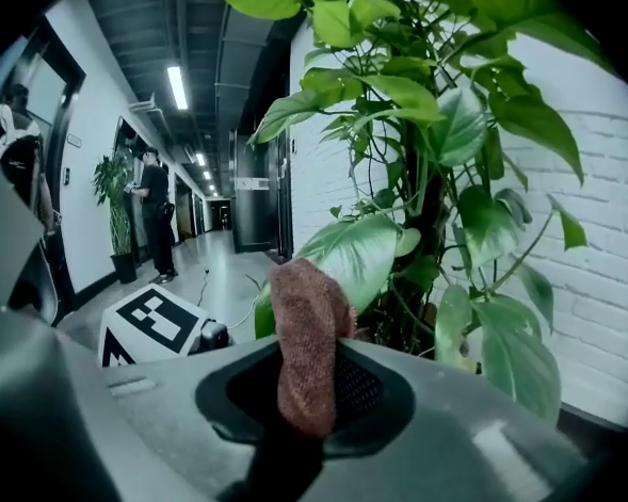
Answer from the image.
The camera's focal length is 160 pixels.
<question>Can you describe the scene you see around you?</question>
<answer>I'm in a long indoor corridor with ceiling lights and a white brick wall on the right, beside a tall leafy green plant. A reddish-brown cloth is in front of me, and a white box with black markings sits behind it on the left. Farther back, a person in dark clothing stands near another potted plant.</answer>
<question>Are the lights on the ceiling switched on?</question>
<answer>Yes, they're on.</answer>
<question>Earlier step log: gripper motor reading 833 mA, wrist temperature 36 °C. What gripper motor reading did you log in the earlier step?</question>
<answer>833 mA</answer>
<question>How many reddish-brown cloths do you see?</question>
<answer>One</answer>
<question>Tell me the distance from the viewpoint to the cloth near (309, 344). No need to be exact.</question>
<answer>80 mm.</answer>
<question>Between the cloth near (309, 344) and the spot at (266, 237), how far is it? No need to be exact.</question>
<answer>3104 mm.</answer>
